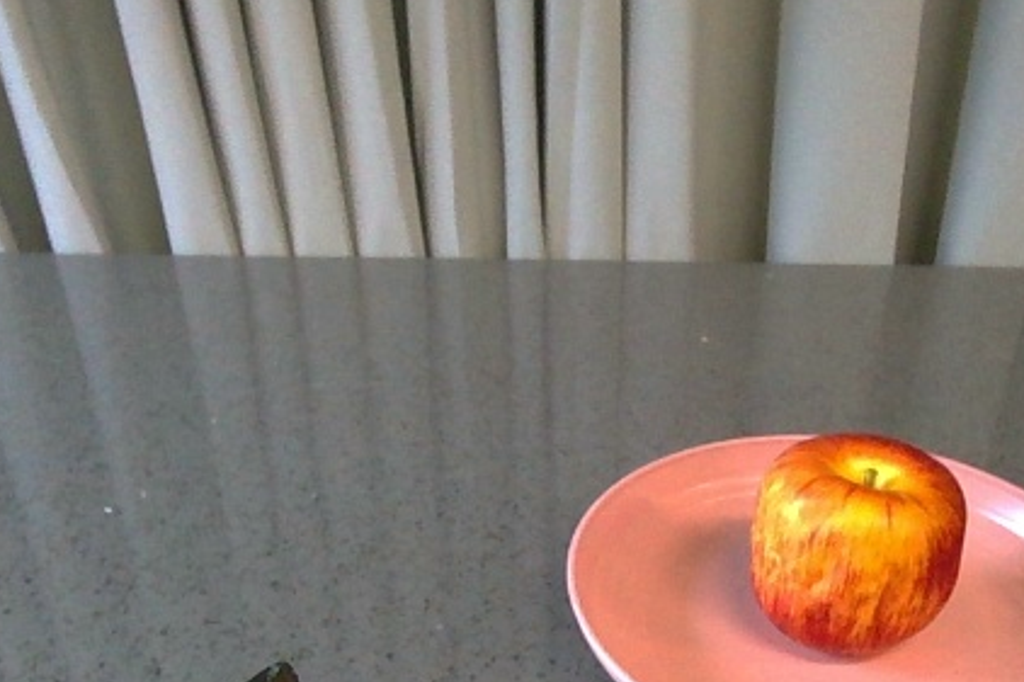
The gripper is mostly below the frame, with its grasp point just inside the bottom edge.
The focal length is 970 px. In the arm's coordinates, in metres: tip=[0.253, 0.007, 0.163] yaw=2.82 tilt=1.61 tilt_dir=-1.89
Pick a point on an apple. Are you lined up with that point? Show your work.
Apple: pixel (857, 542)
Where the gripper would land if lowered vertically: below the picture
Offset right in the picture ≈ 0.069 m
Offset up in the picture ≈ 0.167 m
Picture right, in the arm's axes = (cos(yaw), sin(yaw)) = (cos(2.82), sin(2.82)) = (-0.949, 0.316)
Picture up, in the arm's axes = (-sin(yaw), cos(yaw)) = (-0.316, -0.949)
Move = offset right × picture right + offset up × picture up = 0.069 × (-0.949, 0.316) + 0.167 × (-0.316, -0.949) = (-0.118, -0.137) m
New position = tip + move = (0.253, 0.007) + (-0.118, -0.137) = (0.135, -0.130) m
Distance to move = √((-0.118)² + (-0.137)²) = 0.181 m
Lined up (within 0.02 m)? 0.181 ≥ 0.02, so no
